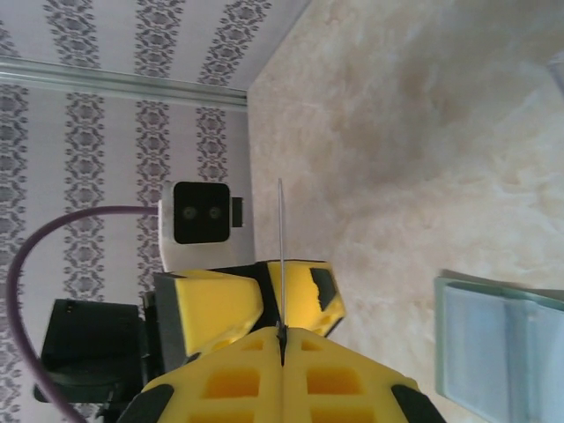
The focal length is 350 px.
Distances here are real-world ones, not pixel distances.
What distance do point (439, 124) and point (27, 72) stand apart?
0.764m

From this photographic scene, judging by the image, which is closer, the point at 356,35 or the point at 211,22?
the point at 356,35

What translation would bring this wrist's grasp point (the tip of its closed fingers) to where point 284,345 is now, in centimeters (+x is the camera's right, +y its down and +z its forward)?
(0.0, -0.6, -1.5)

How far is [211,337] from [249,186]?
69.9cm

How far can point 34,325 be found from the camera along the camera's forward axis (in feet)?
2.097

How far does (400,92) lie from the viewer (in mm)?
351

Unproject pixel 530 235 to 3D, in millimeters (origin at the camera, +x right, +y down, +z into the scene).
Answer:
(172, 14, 239)

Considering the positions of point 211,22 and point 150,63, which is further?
point 150,63

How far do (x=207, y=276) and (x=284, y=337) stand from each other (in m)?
0.087

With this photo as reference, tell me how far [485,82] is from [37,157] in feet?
2.492

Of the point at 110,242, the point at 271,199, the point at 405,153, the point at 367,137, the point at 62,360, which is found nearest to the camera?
the point at 62,360

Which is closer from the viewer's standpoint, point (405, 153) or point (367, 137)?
point (405, 153)

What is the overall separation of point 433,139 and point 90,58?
0.670 meters

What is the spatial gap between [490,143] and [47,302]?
75.4 centimetres

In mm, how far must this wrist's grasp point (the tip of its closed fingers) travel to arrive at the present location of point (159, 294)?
103

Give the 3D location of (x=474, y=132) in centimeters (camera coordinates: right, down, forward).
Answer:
(15.5, -6.6, 27.6)

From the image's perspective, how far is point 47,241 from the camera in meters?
0.665

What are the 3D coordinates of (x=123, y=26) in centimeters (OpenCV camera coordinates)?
(-27.3, -32.5, 59.2)

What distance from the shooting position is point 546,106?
0.228 m

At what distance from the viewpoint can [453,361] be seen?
0.927 ft

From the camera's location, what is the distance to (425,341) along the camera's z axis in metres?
0.326

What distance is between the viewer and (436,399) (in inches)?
12.37

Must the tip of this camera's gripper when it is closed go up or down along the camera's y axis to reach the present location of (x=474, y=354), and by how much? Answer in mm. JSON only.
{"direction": "down", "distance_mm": 72}

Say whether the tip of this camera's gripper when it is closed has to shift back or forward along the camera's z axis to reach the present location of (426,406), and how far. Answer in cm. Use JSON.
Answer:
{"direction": "back", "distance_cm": 3.7}

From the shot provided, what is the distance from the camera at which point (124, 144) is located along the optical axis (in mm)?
746

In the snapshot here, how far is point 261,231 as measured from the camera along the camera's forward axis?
0.719 metres

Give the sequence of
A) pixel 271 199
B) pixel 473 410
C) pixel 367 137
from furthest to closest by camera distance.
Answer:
pixel 271 199, pixel 367 137, pixel 473 410
